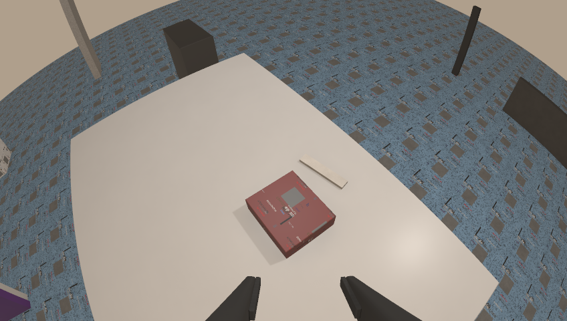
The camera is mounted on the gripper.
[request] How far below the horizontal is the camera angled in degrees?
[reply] 52
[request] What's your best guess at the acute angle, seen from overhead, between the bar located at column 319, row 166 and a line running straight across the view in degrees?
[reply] 42
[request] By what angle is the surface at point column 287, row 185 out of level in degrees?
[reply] 0
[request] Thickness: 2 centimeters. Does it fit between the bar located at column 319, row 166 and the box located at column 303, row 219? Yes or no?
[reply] yes
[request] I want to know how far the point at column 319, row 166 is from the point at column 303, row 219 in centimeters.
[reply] 11
